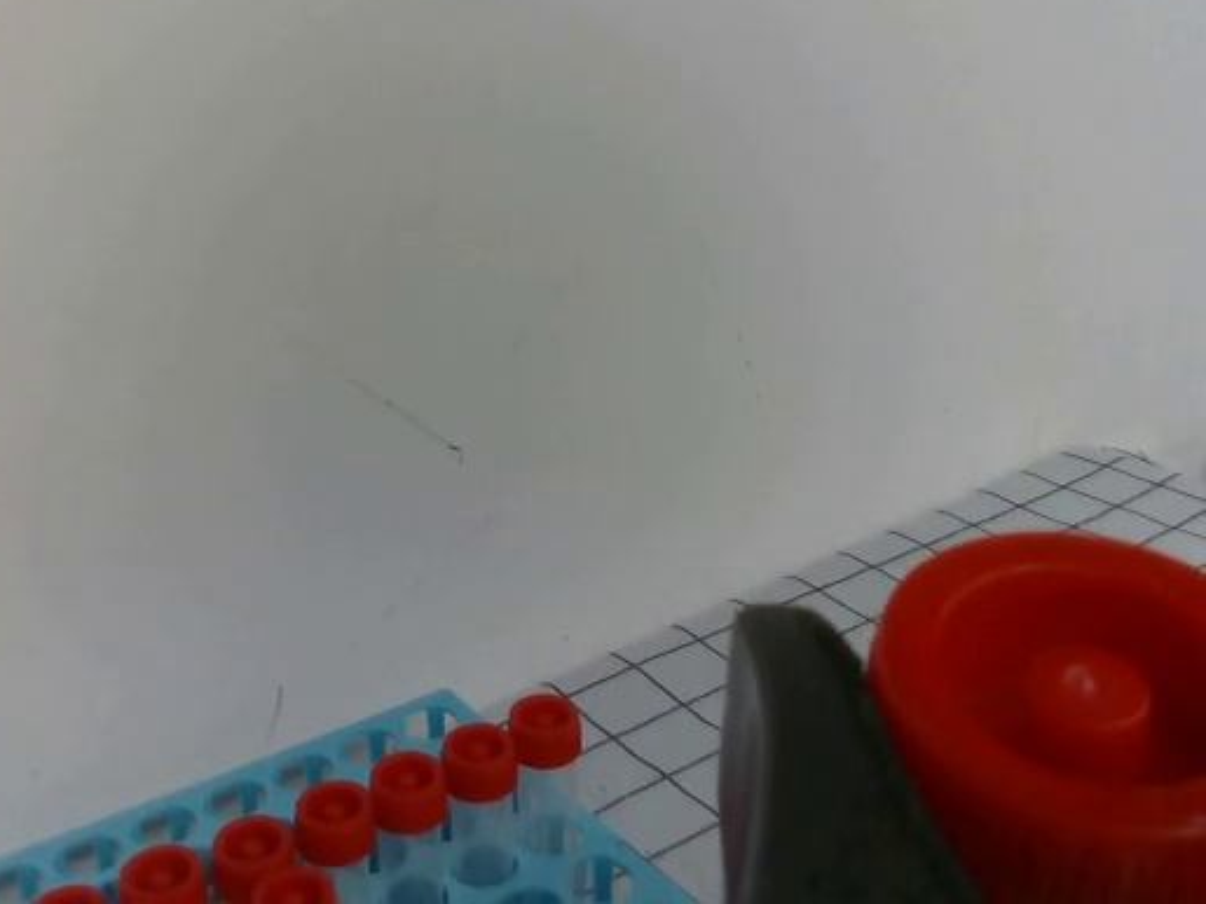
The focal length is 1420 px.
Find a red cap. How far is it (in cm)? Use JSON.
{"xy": [481, 762], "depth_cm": 52.8}
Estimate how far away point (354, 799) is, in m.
0.514
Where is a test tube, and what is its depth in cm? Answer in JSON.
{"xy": [406, 785], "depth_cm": 52.7}
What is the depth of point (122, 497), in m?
0.606
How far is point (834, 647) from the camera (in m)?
0.105
